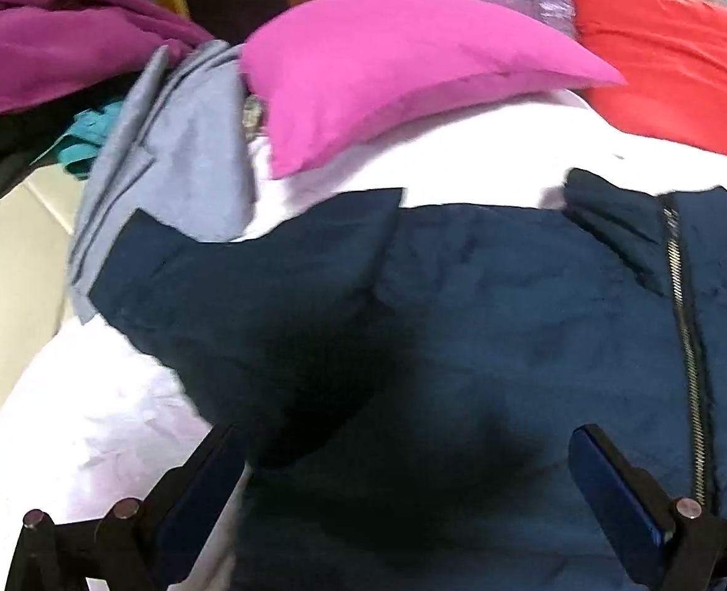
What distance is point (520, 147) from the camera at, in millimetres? 384
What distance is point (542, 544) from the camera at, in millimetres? 138
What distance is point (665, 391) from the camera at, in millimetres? 172
